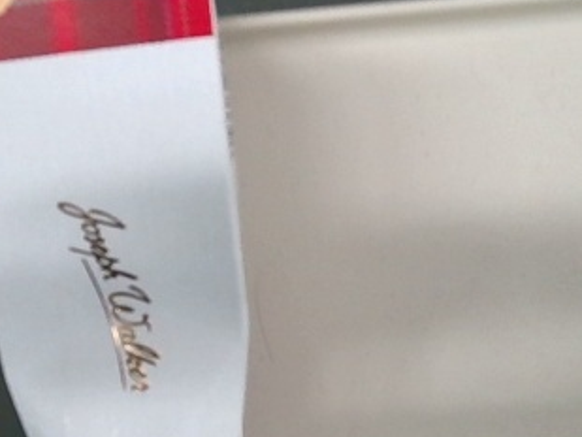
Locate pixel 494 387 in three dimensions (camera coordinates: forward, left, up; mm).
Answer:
(232, -63, -53)

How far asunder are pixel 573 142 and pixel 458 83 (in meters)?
0.039

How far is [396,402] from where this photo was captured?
229 mm

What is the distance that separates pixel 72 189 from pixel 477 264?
151mm

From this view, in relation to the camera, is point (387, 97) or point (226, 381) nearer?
point (226, 381)

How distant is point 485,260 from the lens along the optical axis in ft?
0.741

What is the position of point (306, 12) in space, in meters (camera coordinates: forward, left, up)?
(0.211, -0.004, 0.058)

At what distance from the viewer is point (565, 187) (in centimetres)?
22.6

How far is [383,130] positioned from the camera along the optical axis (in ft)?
0.714

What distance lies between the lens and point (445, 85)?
0.716ft

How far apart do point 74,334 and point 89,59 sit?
0.041m

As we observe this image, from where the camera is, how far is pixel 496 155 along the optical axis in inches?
8.76

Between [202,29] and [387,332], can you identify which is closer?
[202,29]

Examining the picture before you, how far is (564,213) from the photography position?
0.227 metres

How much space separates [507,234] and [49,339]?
0.156 metres

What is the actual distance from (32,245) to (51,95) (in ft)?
0.073

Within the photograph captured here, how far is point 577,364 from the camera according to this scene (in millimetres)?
234

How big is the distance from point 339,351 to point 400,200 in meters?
0.049

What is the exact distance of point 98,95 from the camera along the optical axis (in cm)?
10.3

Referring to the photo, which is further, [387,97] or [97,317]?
[387,97]

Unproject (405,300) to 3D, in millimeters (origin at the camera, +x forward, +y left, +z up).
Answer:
(225, -34, -25)
